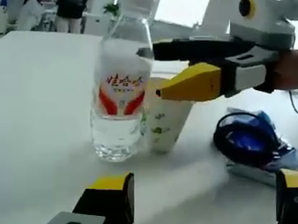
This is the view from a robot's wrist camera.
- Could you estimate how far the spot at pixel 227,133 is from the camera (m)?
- approximately 0.28 meters
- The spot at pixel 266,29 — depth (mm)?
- approximately 158 millimeters
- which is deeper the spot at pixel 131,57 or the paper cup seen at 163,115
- the paper cup seen at 163,115
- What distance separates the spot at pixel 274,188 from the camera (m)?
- approximately 0.19 meters
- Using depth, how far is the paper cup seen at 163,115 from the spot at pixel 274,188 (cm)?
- approximately 18 centimeters
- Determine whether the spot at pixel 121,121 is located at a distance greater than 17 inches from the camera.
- no
